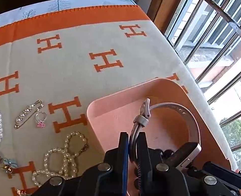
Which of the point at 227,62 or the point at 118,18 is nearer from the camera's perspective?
the point at 118,18

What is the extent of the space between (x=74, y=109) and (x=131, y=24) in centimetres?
23.2

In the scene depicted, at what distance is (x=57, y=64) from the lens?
237mm

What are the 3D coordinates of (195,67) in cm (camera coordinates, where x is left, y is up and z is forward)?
(-69.7, 28.4, 130.4)

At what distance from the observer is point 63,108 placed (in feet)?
0.668

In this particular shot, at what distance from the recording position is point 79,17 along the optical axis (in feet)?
1.014

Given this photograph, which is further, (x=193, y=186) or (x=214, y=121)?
(x=214, y=121)

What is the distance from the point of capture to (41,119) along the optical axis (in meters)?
0.189

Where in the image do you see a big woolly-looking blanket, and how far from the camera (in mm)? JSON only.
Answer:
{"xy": [70, 59], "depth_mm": 246}

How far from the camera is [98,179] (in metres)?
0.069

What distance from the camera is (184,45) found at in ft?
3.949

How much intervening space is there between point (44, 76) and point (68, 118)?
8.1 cm

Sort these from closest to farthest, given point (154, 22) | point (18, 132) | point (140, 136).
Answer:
1. point (140, 136)
2. point (18, 132)
3. point (154, 22)

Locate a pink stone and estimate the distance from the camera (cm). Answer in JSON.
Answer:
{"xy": [41, 120], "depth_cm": 18.8}

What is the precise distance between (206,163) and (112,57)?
21.9cm

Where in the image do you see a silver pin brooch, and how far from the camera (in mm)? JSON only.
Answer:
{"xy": [28, 114], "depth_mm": 189}

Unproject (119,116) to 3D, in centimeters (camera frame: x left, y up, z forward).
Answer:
(0.2, -2.5, 20.9)

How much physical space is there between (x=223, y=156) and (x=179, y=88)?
11.0 cm

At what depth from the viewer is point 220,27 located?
1.078m

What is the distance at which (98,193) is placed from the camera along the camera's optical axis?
0.205ft
